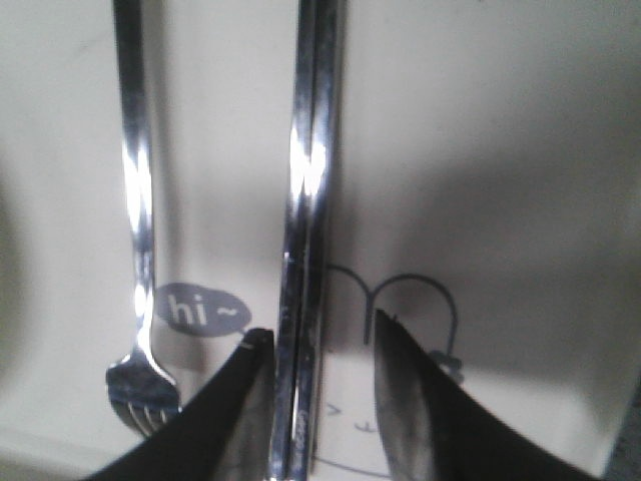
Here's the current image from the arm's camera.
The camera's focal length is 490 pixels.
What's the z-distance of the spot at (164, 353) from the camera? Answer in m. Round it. 0.16 m
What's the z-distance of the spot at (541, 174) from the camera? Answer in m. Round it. 0.11 m
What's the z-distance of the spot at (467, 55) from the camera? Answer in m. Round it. 0.11 m
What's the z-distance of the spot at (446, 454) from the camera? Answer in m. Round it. 0.07 m
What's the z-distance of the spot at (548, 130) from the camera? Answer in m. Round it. 0.11 m
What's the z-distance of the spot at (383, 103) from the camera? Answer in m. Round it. 0.11 m
